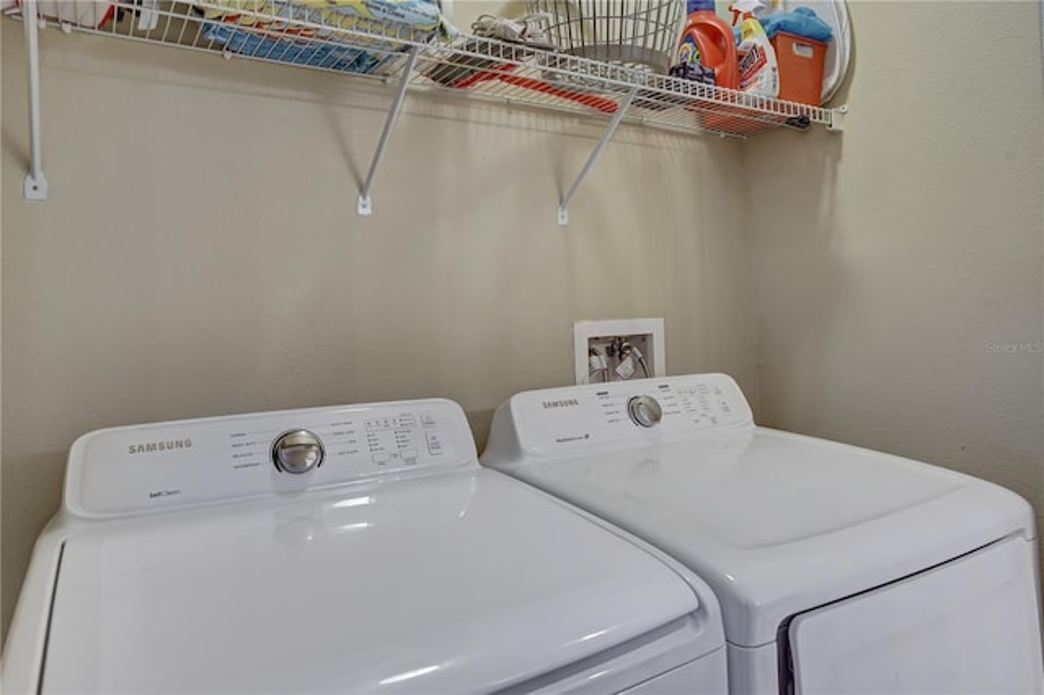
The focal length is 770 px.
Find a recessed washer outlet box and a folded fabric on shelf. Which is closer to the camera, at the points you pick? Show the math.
Recessed washer outlet box: pixel (619, 349), depth ≈ 181.2 cm
Folded fabric on shelf: pixel (292, 49), depth ≈ 138.3 cm
Compare the depths: 138.3 < 181.2
Answer: folded fabric on shelf
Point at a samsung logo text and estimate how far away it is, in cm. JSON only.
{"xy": [160, 446], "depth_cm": 117.7}
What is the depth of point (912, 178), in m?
1.60
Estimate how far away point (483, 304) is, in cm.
163.3
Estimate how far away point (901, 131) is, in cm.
161.5
